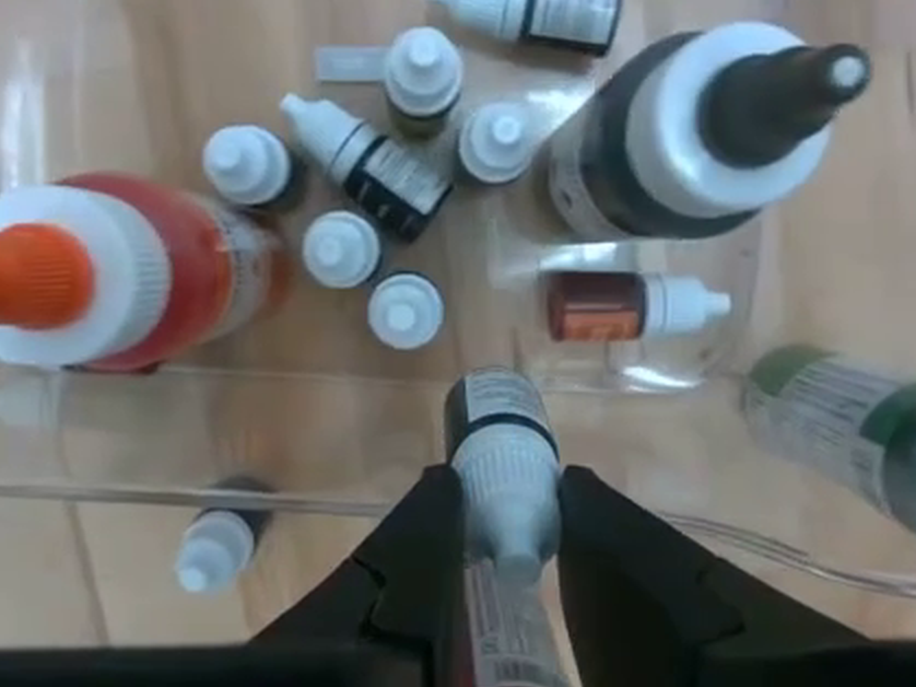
[request] From the camera's viewpoint, on which side of the orange bottle at 103,270 is the white cap at 342,250 not located: left or right?
[1] right
[2] left
[reply] [2] left
[request] From the camera's view, would pushing the orange bottle at 103,270 on its left side make it slide toward the small white-capped bottle at 385,178?
[1] yes
[2] no
[reply] [1] yes
[request] Suppose a person claims the orange bottle at 103,270 is closer to the lens than the small white-capped bottle at 385,178. Is that person right or wrong?
[1] right
[2] wrong
[reply] [1] right
